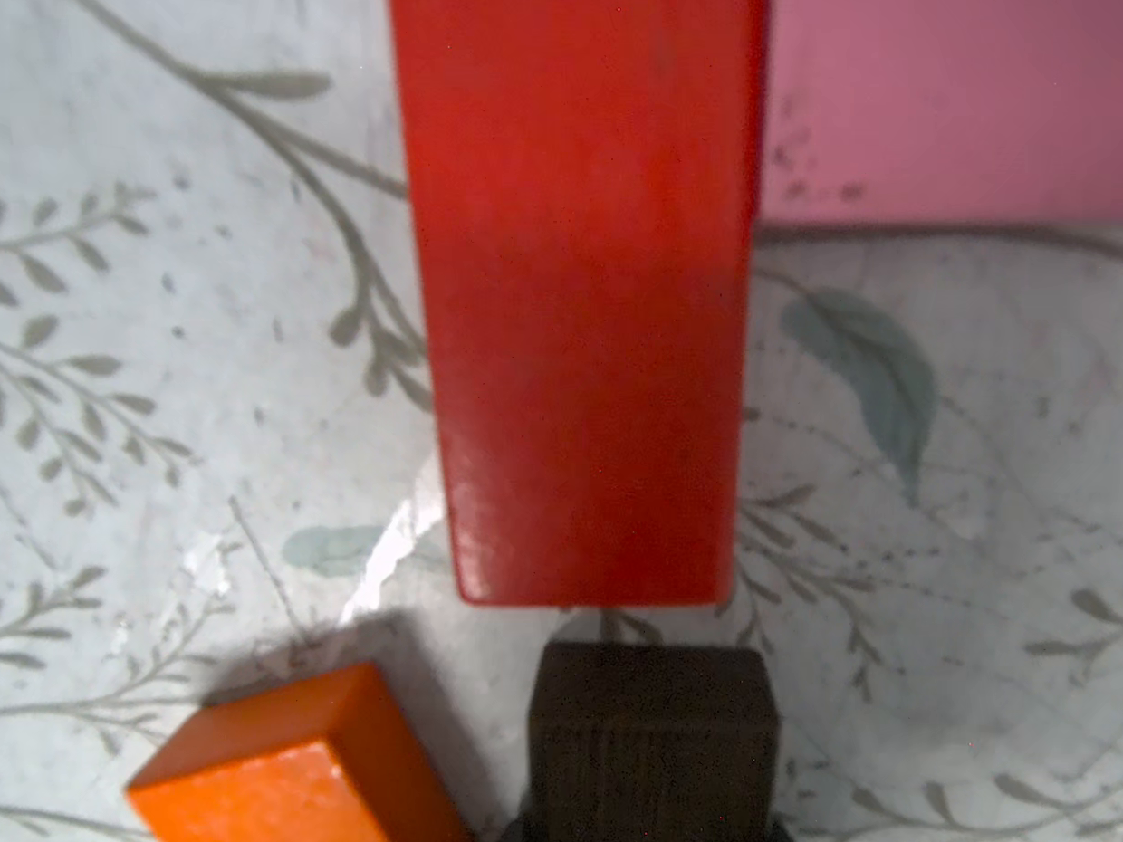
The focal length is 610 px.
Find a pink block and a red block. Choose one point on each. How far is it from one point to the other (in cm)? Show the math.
Pink block: pixel (963, 93), depth ≈ 4.7 cm
Red block: pixel (577, 81), depth ≈ 4.8 cm
Gap across the image ≈ 3.0 cm
Depth gap = 4.8 − 4.7 = 0.1 cm
Straight-line distance = √(gap across the image² + depth gap²) = √(3.0² + 0.1²) = 3.0 cm
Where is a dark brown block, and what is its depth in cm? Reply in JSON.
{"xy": [655, 723], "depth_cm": 6.8}
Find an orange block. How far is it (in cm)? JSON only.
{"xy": [292, 798], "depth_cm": 7.1}
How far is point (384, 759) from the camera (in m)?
0.08
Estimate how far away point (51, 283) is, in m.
0.07
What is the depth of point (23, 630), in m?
0.08
